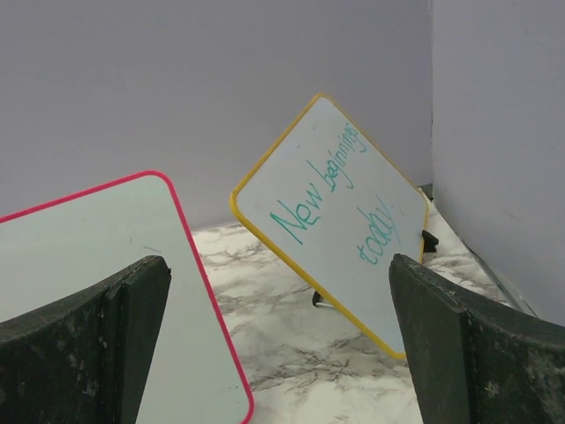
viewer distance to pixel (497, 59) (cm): 48.9
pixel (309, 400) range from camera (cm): 44.5
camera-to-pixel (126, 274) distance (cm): 11.9
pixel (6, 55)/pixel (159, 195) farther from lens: pixel (6, 55)
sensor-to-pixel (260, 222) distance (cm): 40.2
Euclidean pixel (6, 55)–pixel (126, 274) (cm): 72.9
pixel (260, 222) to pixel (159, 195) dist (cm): 12.1
